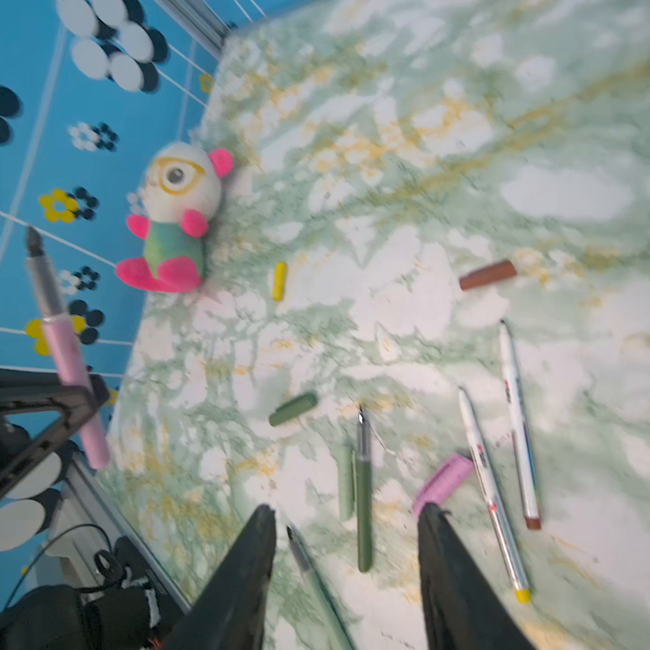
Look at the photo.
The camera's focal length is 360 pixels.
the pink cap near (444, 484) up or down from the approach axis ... down
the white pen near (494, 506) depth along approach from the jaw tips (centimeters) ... 10
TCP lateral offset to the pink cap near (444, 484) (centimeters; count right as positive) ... 8
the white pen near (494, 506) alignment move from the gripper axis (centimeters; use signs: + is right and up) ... 10, -13
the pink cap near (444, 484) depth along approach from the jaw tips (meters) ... 0.12
